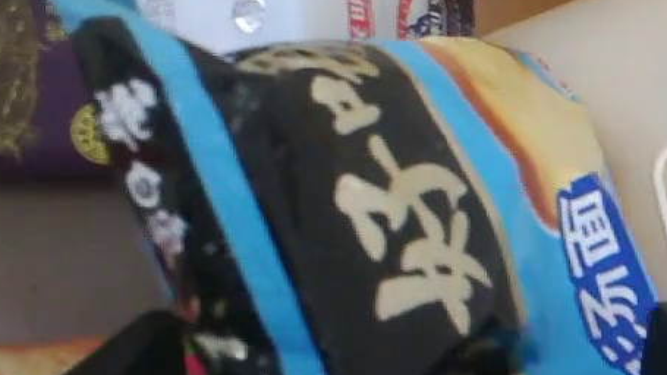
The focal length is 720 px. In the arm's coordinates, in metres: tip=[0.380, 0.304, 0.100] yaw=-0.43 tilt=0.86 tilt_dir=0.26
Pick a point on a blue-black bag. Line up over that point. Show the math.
Blue-black bag: at (395, 252)
Spot straight below the gripper: (418, 356)
Offset right in the image ≈ -0.024 m
Offset up in the image ≈ 0.016 m
Image right, in the arm's axes = (cos(yaw), sin(yaw)) = (cos(-0.43), sin(-0.43)) = (0.909, -0.417)
Image up, in the arm's axes = (-sin(yaw), cos(yaw)) = (0.417, 0.909)
Move = offset right · image right + offset up · image up = -0.024 · (0.909, -0.417) + 0.016 · (0.417, 0.909) = (-0.015, 0.025) m
Target = tip + move = (0.380, 0.304) + (-0.015, 0.025) = (0.365, 0.329) m
Distance to move = √((-0.015)² + 0.025²) = 0.029 m
Lined up before moving (within 0.02 m)? 0.029 ≥ 0.02, so no
